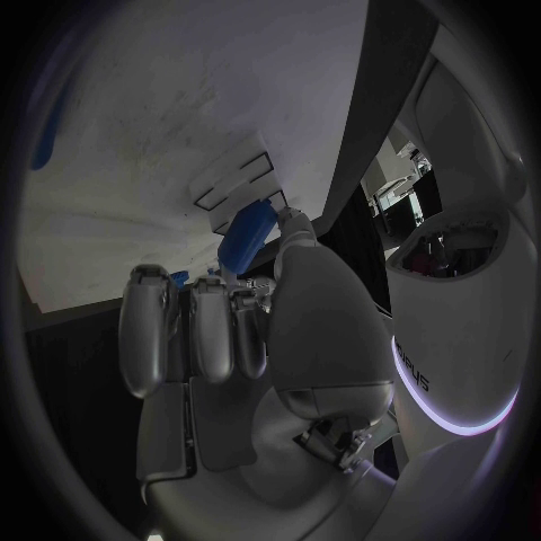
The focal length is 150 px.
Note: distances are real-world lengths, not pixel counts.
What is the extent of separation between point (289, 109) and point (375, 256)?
1384 millimetres

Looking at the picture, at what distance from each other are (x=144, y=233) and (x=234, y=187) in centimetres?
8.0

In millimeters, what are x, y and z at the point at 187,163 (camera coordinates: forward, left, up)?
(74, 46, 50)

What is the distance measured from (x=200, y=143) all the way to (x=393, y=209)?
63.04 inches

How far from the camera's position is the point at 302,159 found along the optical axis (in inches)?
4.51

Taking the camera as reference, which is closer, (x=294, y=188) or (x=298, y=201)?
(x=294, y=188)

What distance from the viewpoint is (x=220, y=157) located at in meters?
0.08

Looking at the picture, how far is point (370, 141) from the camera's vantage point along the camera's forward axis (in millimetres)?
116

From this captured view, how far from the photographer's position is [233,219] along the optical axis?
12.1 centimetres

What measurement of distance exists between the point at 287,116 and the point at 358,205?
136.5 centimetres

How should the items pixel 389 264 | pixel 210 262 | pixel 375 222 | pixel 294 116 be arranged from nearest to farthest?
1. pixel 294 116
2. pixel 389 264
3. pixel 210 262
4. pixel 375 222

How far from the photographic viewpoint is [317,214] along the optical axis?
0.992 feet

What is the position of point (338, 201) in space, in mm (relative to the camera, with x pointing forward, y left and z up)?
(281, -150, 114)

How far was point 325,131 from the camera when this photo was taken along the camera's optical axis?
0.295 feet

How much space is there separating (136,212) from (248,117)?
9.0cm

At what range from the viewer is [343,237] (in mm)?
1183

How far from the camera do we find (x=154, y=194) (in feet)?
0.26

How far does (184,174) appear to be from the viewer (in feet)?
0.26

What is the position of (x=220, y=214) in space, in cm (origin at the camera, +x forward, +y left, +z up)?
(11.4, 3.7, 3.5)

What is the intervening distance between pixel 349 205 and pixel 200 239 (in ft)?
4.37

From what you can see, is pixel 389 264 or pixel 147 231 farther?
pixel 389 264

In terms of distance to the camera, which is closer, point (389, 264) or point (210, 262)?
point (389, 264)

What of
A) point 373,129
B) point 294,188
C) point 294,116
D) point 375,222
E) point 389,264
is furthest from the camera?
point 375,222
